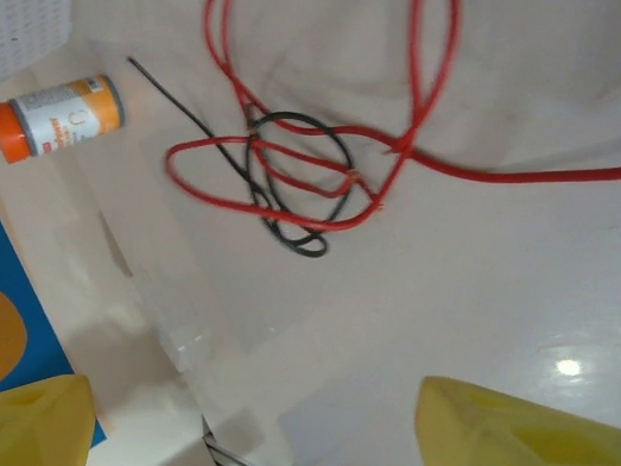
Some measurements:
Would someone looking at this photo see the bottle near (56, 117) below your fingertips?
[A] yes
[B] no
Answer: B
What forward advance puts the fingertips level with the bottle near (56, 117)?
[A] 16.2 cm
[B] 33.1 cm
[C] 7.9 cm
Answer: B
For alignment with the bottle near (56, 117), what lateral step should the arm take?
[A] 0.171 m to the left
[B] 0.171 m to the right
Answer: A
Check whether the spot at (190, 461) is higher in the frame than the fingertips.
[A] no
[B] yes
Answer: A
